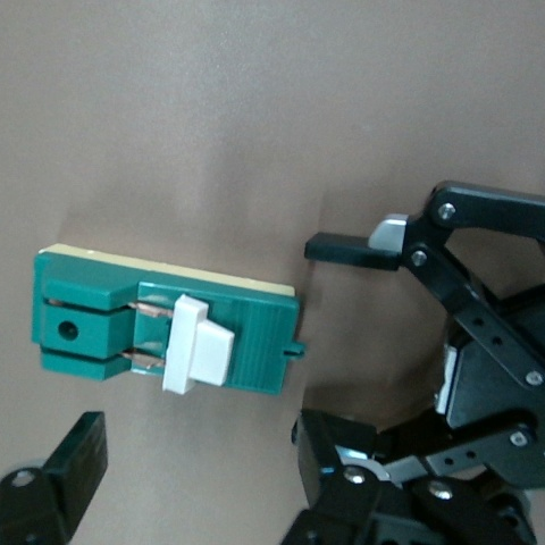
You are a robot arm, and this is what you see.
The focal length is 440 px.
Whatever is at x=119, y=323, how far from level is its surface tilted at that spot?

65°.

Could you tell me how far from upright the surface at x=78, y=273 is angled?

6°.

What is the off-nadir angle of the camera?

15°.

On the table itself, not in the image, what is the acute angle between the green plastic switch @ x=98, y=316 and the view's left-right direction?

11°.

